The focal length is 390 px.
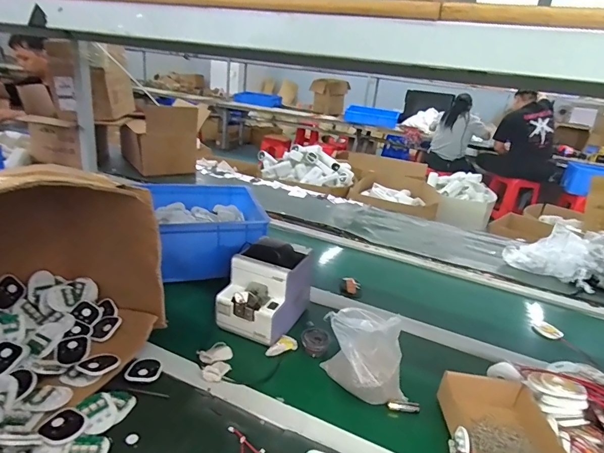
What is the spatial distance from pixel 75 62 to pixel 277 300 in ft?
4.612

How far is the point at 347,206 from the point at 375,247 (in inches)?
15.63

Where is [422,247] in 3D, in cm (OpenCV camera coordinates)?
(37.9, 6.7, 122.9)

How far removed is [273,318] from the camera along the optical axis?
0.701 m

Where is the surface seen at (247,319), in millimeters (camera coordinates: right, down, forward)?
(-98, 168, 709)

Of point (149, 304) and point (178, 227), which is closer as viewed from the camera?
point (149, 304)

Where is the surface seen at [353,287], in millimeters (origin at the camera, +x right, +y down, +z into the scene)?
(124, 147, 940)

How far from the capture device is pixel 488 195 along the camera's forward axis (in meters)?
2.593

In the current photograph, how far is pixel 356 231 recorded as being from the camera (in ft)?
4.257

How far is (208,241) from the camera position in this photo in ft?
2.886

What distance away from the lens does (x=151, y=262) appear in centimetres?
63.9

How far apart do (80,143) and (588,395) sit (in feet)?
6.418

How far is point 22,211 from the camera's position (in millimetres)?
499

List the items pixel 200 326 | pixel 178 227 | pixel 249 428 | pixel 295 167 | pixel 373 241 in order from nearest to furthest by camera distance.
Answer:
pixel 249 428 < pixel 178 227 < pixel 200 326 < pixel 373 241 < pixel 295 167

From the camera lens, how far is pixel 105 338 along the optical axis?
0.669 metres

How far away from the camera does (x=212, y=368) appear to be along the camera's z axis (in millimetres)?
638

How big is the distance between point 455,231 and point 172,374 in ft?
3.644

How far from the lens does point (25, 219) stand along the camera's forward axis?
0.523 meters

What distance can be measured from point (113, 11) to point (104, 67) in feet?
3.722

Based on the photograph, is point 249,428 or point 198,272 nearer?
point 249,428

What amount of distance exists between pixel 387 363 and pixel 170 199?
79.6cm

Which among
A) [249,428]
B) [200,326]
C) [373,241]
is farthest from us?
[373,241]
